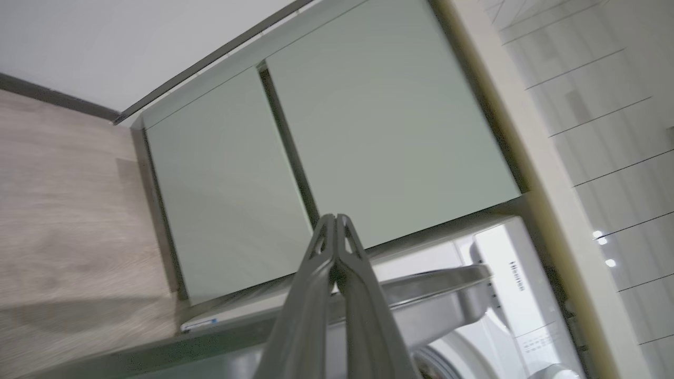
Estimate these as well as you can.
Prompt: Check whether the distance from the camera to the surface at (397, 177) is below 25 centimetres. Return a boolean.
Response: False

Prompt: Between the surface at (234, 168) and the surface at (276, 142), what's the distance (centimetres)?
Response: I'd say 11.5 centimetres.

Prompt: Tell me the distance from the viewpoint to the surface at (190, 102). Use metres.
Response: That's 0.624 metres.

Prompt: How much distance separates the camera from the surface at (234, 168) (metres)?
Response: The surface at (234, 168) sits about 0.582 metres away.

